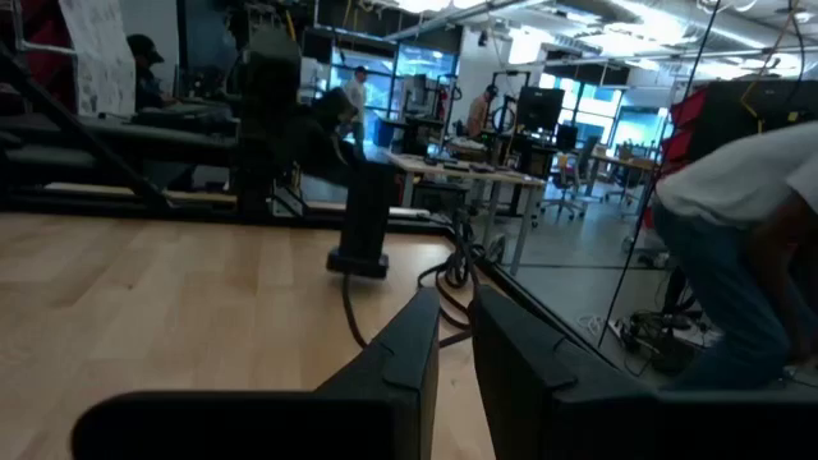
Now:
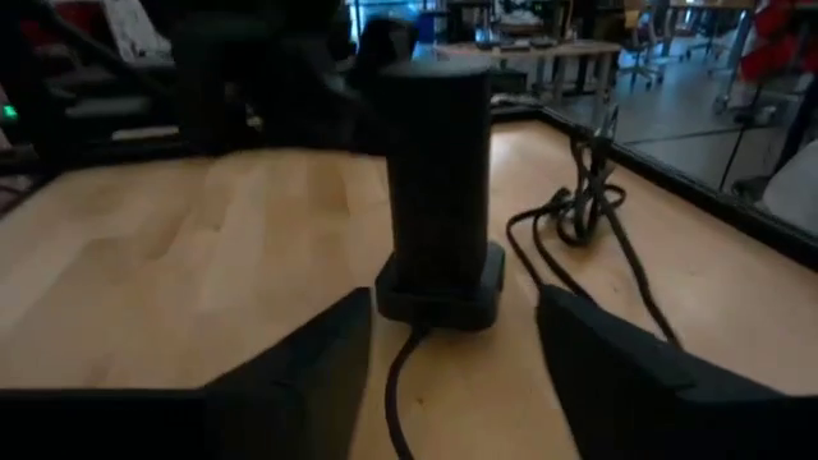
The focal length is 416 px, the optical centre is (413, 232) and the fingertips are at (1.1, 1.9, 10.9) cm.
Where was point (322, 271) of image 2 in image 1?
[219, 338]
